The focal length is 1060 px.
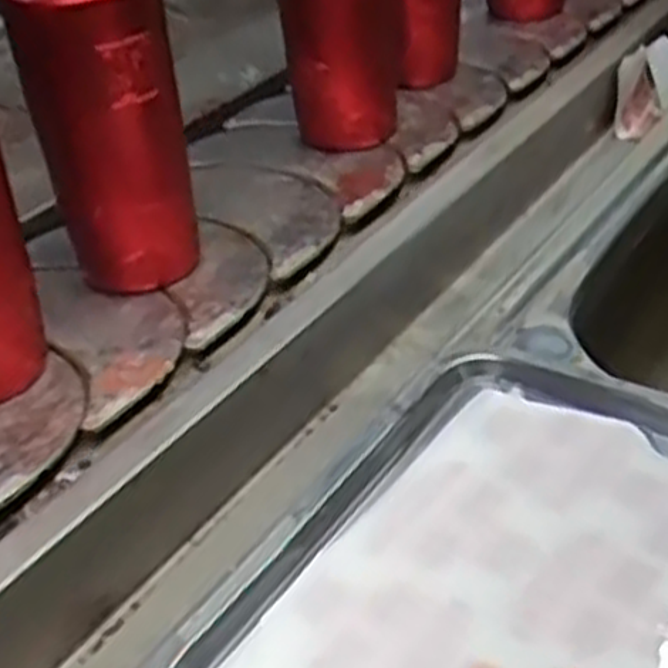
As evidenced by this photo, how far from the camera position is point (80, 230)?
0.640 metres

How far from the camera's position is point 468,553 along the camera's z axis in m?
0.480

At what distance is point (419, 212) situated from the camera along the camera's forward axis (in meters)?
0.679

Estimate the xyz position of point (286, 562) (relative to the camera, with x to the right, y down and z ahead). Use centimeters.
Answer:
(-2.1, 10.3, 48.0)

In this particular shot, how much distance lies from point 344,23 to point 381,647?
0.452 meters

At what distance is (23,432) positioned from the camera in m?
0.549

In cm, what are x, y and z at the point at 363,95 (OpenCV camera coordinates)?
(2.1, -17.2, 76.7)

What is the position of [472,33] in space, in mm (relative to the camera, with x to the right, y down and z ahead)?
(123, -267, 934)

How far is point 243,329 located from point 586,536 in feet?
0.789

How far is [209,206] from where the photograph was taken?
2.370ft

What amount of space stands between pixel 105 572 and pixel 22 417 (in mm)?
108

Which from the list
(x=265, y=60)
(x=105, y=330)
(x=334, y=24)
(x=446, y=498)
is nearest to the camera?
(x=446, y=498)

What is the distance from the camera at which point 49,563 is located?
1.536ft

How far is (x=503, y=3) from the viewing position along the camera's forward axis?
977mm

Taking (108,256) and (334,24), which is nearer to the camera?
(108,256)

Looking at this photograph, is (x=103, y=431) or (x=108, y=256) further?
(x=108, y=256)

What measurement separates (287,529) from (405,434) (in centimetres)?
8.2

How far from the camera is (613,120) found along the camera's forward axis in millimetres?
877

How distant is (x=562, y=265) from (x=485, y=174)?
9.2 centimetres

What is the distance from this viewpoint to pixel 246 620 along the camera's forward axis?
0.456 m

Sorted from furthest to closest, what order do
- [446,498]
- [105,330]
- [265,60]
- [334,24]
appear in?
[265,60], [334,24], [105,330], [446,498]

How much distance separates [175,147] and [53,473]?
0.210 meters

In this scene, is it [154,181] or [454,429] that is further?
[154,181]
